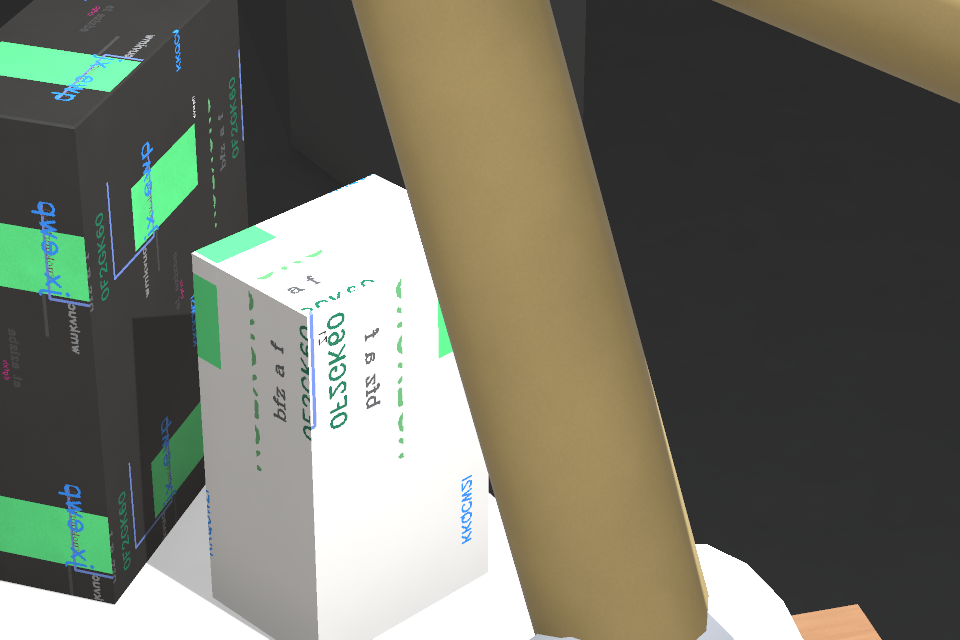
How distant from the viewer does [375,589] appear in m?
0.98

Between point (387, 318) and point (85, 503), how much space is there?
0.15 m

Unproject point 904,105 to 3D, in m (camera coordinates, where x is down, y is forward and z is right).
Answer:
(-0.230, 2.773, 0.455)

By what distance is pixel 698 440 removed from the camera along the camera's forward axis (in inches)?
86.87

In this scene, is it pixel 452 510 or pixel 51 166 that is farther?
pixel 452 510

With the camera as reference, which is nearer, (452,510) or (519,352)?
(519,352)

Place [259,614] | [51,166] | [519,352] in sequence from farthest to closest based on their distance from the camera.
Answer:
[259,614]
[51,166]
[519,352]

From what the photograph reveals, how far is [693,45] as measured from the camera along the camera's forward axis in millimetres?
2904

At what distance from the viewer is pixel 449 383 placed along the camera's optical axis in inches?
37.84

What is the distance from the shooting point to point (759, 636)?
27.64 inches

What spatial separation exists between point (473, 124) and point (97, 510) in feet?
1.27

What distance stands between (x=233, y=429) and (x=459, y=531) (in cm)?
10.4

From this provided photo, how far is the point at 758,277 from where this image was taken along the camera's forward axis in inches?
96.45

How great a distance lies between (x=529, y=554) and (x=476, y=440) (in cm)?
30.1

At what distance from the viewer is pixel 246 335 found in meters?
0.92

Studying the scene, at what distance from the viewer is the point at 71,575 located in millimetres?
1004

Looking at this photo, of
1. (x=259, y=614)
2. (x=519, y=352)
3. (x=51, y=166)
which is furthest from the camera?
(x=259, y=614)

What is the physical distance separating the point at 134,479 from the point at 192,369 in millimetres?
60

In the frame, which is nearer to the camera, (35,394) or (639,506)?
(639,506)

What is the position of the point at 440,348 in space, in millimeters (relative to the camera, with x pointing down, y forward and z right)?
(10, 950, -14)

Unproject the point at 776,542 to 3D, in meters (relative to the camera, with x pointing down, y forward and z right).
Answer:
(0.179, 2.078, 0.238)

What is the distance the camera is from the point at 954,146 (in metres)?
2.69

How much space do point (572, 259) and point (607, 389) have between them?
36mm
